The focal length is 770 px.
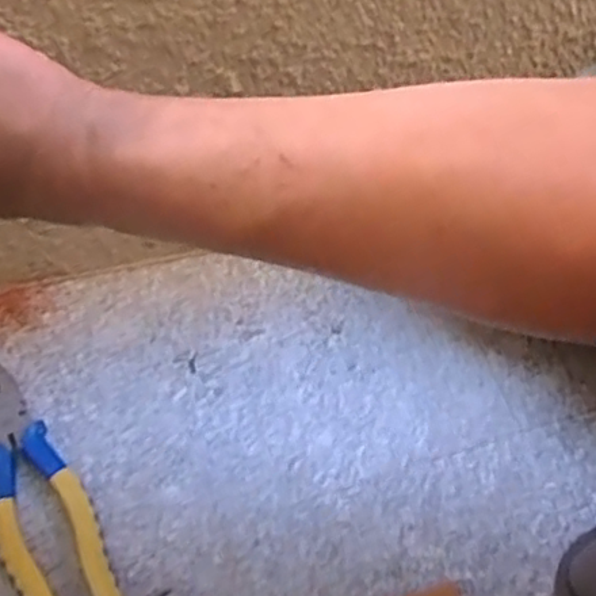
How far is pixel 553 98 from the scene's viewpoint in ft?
0.80

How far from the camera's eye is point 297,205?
0.24 m

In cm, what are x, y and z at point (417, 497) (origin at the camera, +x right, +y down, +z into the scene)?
(7.8, 12.8, 50.0)

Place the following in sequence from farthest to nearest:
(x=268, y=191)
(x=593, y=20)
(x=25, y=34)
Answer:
(x=593, y=20)
(x=25, y=34)
(x=268, y=191)

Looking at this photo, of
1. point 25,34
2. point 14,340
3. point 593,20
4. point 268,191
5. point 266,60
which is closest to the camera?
point 268,191

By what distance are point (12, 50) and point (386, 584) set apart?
367 mm

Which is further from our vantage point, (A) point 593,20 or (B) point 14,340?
(B) point 14,340

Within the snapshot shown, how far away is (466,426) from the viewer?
1.731ft

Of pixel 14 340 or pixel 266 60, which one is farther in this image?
pixel 14 340

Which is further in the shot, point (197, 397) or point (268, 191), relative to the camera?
point (197, 397)

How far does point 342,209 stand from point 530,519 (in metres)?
0.33

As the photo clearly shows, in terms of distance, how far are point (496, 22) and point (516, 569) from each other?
34.0 cm

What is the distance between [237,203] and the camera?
0.816 feet

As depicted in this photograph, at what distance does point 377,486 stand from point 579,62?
321 mm

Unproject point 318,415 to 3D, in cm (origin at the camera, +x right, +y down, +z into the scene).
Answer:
(1.5, 7.9, 52.7)

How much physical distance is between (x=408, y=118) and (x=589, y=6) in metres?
0.30

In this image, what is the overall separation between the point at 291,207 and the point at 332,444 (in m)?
0.30

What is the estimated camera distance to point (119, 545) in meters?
0.48

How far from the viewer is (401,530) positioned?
0.49 m

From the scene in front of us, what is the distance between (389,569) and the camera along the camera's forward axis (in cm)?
47.6

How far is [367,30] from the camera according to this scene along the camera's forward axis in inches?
17.54

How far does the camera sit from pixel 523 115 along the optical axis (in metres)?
0.24

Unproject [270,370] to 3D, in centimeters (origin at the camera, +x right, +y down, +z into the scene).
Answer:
(-1.9, 5.0, 54.1)
